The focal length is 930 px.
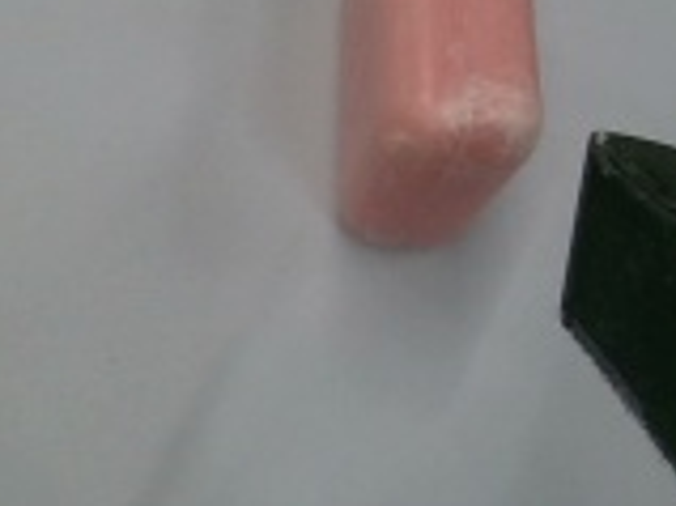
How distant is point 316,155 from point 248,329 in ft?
0.150

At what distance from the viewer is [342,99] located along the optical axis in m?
0.215

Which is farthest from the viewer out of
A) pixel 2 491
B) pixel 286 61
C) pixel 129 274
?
pixel 286 61

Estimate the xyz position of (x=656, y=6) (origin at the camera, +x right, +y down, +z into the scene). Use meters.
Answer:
(0.082, -0.065, 0.251)

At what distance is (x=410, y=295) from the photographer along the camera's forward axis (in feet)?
0.683

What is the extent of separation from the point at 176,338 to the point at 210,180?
38mm

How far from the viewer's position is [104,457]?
0.600ft

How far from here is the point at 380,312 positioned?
8.09 inches

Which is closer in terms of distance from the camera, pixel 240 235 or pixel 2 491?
pixel 2 491

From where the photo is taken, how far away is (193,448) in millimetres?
187

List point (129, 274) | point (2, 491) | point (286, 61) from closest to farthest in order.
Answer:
point (2, 491) < point (129, 274) < point (286, 61)

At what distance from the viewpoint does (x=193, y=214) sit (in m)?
0.205

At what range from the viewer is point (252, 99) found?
0.219 metres

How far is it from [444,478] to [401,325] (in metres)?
0.033

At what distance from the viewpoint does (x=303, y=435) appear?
0.192 meters

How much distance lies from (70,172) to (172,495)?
0.075 metres

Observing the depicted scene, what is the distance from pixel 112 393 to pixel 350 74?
8.6cm

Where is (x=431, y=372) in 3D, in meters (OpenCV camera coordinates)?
(0.019, 0.025, 0.203)

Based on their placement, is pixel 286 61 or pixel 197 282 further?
pixel 286 61

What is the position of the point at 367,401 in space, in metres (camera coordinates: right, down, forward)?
(0.005, 0.031, 0.198)

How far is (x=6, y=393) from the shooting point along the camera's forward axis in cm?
18.3

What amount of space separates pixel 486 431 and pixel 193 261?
7.2 cm

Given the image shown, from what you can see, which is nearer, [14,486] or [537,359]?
[14,486]
